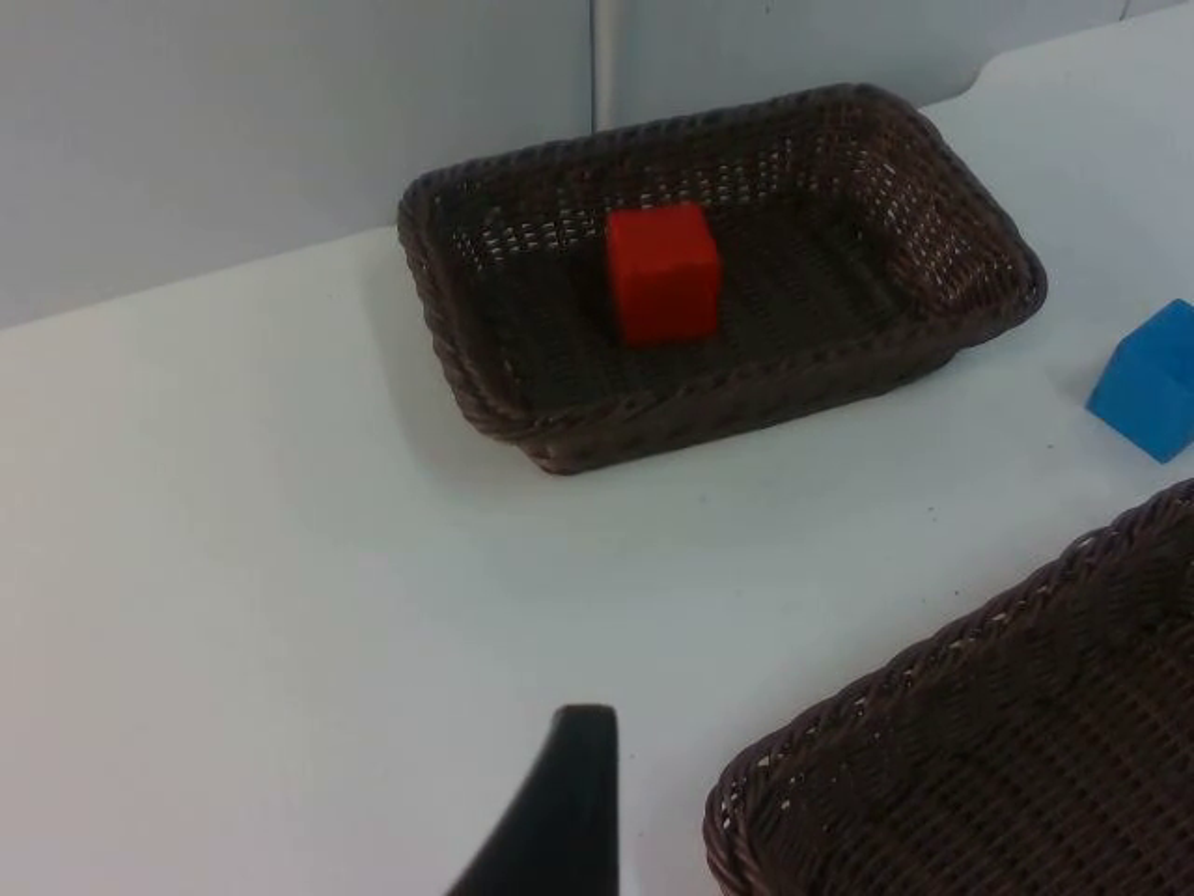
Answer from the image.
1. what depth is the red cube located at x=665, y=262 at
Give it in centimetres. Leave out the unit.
56.3
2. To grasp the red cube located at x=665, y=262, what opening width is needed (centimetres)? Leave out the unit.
5.5
